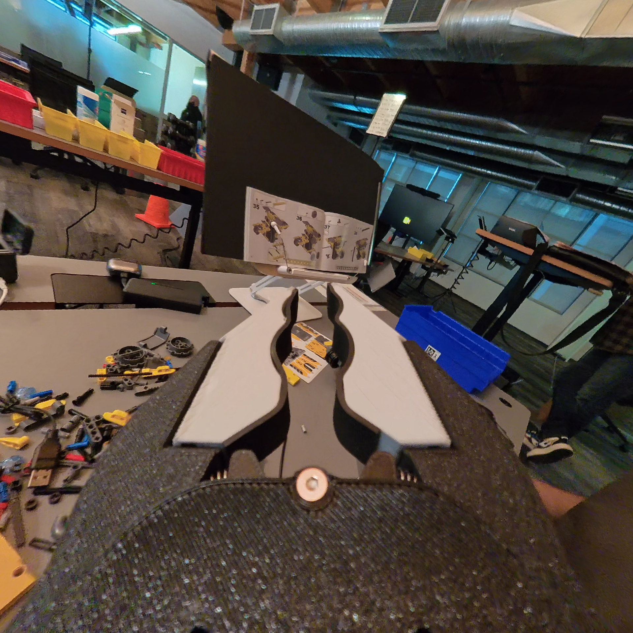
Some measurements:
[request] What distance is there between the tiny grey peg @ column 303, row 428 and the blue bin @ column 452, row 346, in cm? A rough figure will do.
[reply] About 51cm apart.
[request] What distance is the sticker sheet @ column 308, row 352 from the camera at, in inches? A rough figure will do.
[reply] 22in.
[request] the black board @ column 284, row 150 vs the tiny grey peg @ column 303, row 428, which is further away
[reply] That would be the black board.
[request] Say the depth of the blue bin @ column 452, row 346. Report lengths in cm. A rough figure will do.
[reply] The depth is 71cm.
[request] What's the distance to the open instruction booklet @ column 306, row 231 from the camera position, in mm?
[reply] 550mm or so.
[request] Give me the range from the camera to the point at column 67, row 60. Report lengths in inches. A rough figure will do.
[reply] It's roughly 161in from the lens.
